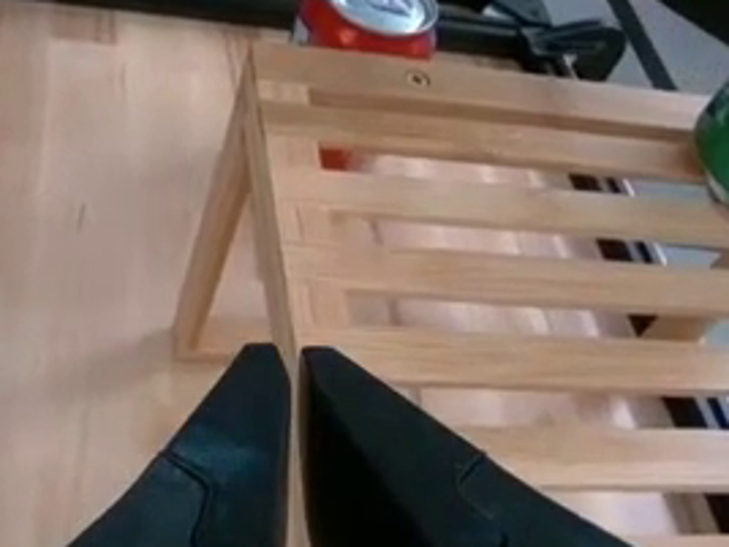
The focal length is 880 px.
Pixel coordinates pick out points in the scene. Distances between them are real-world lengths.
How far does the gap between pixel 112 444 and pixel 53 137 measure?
181 millimetres

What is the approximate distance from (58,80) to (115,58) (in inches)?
1.60

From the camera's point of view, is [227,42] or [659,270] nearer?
[659,270]

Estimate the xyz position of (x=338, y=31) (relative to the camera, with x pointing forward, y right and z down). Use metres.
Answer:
(0.391, -0.013, -0.107)

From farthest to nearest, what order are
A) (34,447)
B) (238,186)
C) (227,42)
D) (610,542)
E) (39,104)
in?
(227,42)
(39,104)
(34,447)
(238,186)
(610,542)

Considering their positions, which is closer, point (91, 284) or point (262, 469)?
point (262, 469)

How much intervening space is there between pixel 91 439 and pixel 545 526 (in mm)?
323

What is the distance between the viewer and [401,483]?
0.072m

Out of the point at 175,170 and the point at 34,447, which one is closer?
the point at 34,447

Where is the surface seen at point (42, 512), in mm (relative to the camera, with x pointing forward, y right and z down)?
(334, -126, 94)

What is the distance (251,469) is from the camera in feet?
0.237

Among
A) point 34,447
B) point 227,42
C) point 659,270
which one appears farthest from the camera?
point 227,42

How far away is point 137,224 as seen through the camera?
0.435 metres

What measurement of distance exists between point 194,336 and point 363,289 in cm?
16.9

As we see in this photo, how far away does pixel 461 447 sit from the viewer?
79 mm

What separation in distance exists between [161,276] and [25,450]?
11.1 centimetres

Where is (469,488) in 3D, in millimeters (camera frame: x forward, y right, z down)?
(72, 8, 17)

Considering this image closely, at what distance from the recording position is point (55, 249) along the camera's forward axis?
0.409 meters

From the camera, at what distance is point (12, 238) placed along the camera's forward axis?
15.93 inches

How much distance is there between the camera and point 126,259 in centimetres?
42.0

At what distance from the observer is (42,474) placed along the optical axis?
34.3cm

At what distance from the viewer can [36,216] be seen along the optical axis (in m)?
0.417

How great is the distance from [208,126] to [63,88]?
0.276 ft
